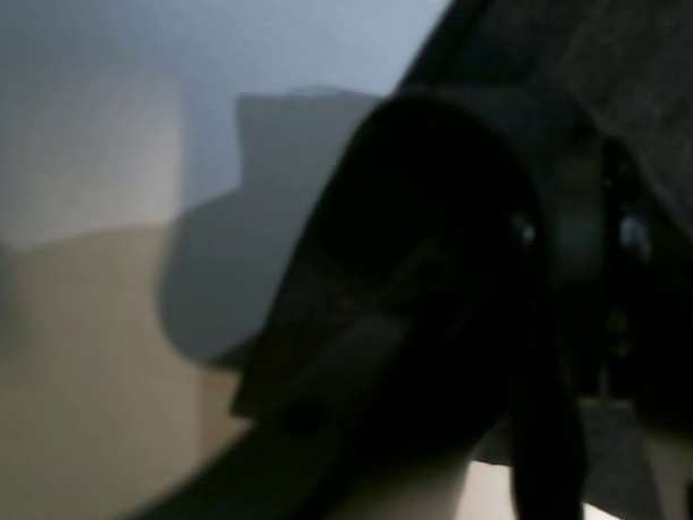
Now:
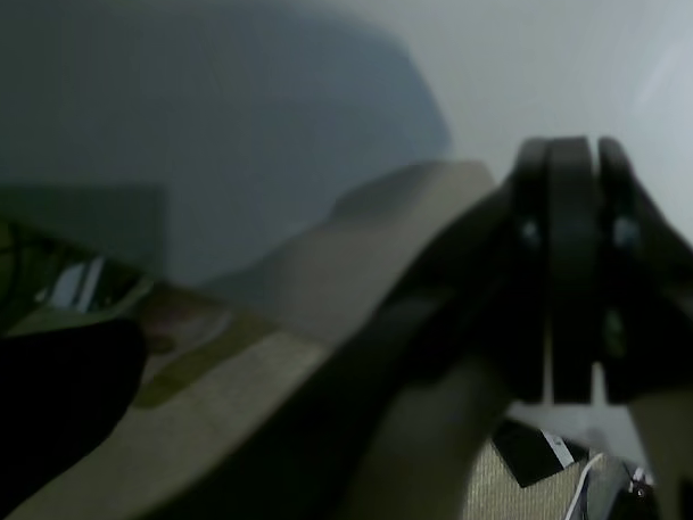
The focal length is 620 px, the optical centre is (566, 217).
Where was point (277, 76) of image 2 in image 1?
out of view
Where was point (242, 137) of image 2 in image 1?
out of view
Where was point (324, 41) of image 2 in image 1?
out of view
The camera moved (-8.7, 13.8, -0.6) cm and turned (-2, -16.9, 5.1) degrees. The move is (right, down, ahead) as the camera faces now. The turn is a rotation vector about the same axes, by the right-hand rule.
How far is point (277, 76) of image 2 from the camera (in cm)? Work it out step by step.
Match in image 1: out of view, so can't triangulate
Estimated depth ≈ 13.4 cm
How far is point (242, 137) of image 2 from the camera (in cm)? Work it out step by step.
Match in image 1: out of view, so can't triangulate
Estimated depth ≈ 13.4 cm
